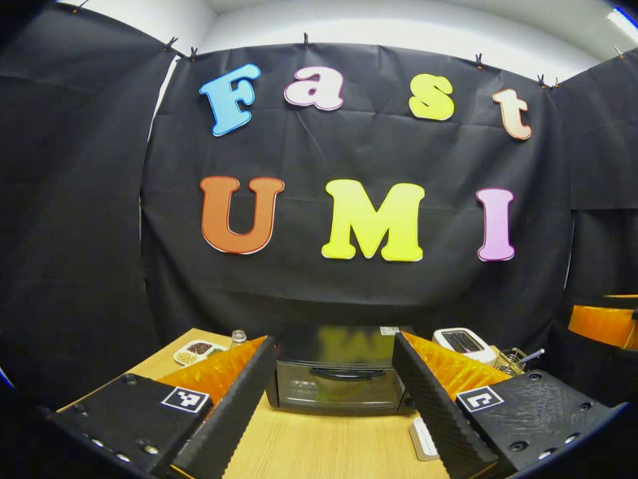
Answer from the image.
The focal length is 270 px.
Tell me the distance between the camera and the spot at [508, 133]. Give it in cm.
71.1 cm
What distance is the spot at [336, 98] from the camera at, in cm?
78.0 cm
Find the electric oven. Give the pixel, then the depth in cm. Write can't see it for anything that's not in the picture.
[338, 375], 39.7 cm
